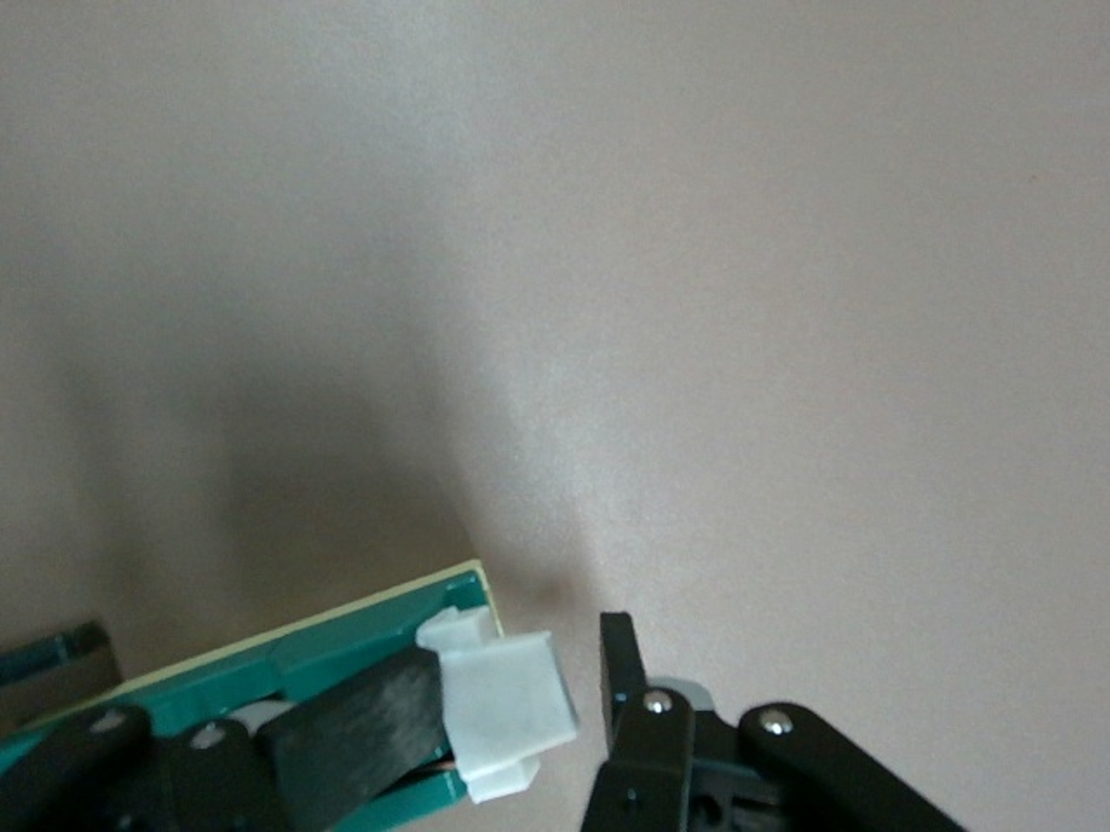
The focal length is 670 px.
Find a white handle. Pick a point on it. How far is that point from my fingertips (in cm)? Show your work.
Where the fingertips would meet: pixel (515, 662), depth ≈ 16.4 cm
White handle: pixel (503, 694), depth ≈ 14.1 cm
Ahead = object depth − fingertip depth = 14.1 − 16.4 = -2.3 cm
Right of the fingertips ≈ -0.1 cm
Down from the fingertips ≈ -0.2 cm
Straight-line distance = √(ahead² + right² + down²) = √((-2.3)² + (-0.1)² + (-0.2)²) = 2.3 cm
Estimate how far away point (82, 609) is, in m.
0.18
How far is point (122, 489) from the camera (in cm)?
18.1
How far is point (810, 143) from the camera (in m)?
0.22
